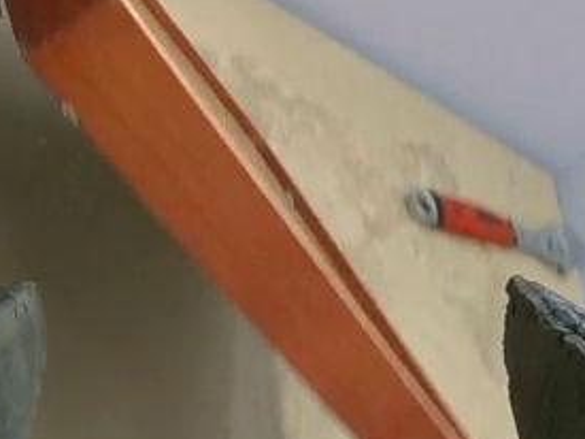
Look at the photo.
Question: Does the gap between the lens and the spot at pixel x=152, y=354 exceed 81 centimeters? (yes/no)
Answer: No

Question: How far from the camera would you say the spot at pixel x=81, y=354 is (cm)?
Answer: 50.7 centimeters

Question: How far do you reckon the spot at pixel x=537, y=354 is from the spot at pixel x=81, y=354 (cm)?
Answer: 40.8 centimeters

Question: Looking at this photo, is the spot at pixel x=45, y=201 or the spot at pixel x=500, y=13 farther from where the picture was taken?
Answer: The spot at pixel x=500, y=13

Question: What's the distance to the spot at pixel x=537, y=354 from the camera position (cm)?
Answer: 13.1 centimeters

